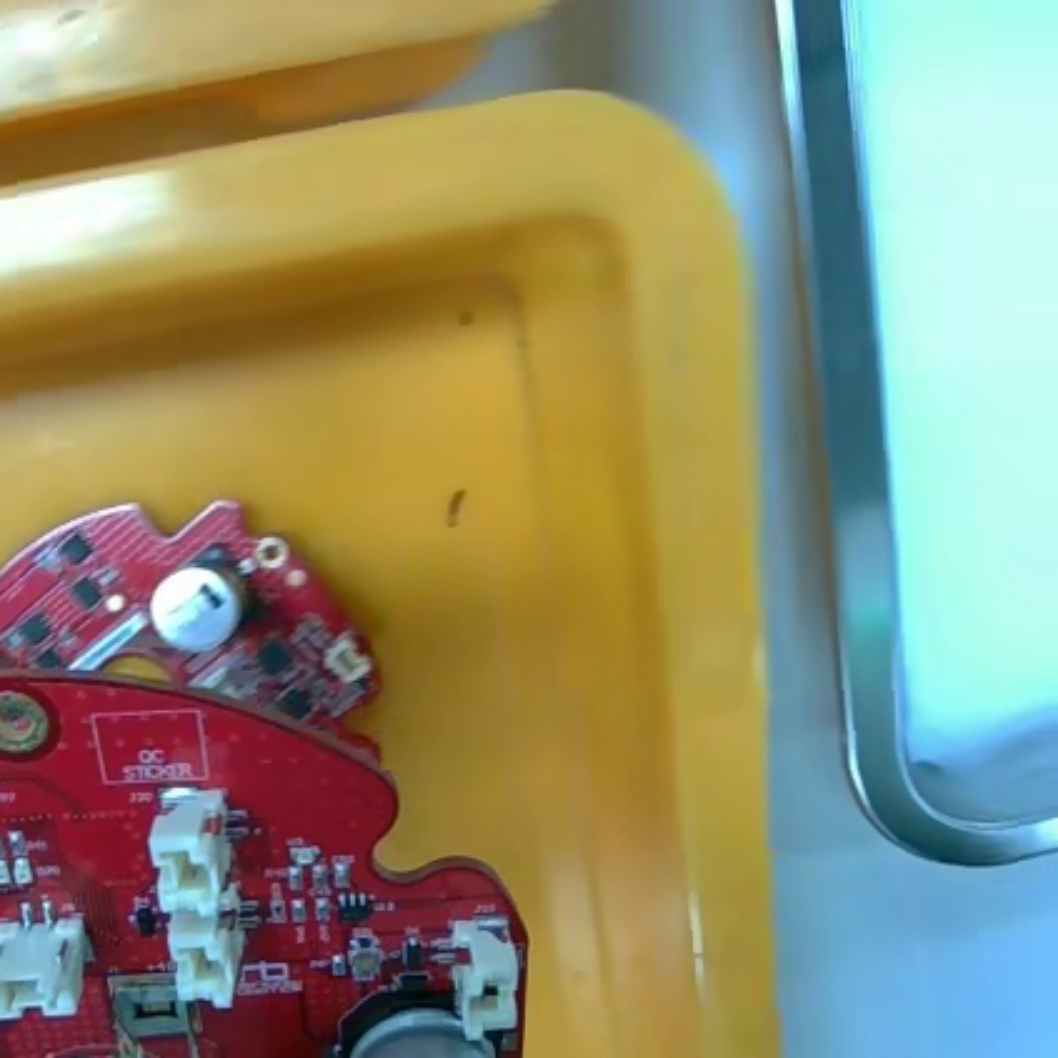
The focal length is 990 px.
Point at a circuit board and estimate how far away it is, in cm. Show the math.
Location: (88, 594)
Edges: (1, 570), (357, 628)
Apparent size = √((357 - 1)² + (628 - 570)²) = 361 px
True size ≈ 7.3 cm
Depth = focal length · true size / apparent size = 990 · 7.3 / 361 = 20.0 cm
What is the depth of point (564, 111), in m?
0.125
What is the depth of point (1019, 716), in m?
0.234
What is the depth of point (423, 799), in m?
0.225
